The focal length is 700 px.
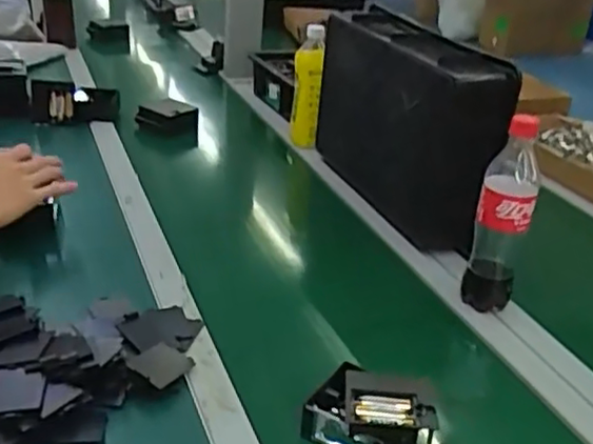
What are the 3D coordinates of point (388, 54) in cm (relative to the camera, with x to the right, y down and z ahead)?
(13.4, -24.6, 102.9)

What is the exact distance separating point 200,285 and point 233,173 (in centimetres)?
26.5

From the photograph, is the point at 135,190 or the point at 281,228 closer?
the point at 135,190

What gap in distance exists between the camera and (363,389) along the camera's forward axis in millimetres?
658

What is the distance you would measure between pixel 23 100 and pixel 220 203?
1.403ft

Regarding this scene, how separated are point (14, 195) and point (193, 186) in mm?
581

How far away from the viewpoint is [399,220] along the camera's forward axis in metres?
1.09

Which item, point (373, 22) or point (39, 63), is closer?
point (373, 22)

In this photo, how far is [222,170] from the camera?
149.8 centimetres

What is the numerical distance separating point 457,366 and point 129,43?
4.687ft

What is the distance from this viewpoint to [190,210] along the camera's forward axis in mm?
1459

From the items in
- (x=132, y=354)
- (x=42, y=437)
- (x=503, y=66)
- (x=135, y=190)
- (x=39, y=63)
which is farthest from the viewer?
(x=39, y=63)

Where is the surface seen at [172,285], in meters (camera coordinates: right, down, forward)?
(-0.151, 0.077, 0.858)

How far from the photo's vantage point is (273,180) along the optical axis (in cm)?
138.8

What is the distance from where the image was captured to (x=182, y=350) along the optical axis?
0.74m

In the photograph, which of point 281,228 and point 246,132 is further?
point 246,132

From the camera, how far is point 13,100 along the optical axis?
1365 millimetres

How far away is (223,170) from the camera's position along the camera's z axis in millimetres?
1429

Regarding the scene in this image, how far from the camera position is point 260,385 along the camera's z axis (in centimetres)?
152.4

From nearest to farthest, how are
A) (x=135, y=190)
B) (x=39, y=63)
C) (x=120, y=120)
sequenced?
(x=135, y=190) → (x=120, y=120) → (x=39, y=63)

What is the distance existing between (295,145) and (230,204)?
199mm

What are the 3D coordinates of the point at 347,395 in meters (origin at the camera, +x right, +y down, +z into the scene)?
(0.047, 0.160, 0.648)

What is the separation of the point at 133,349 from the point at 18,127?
2.573 feet
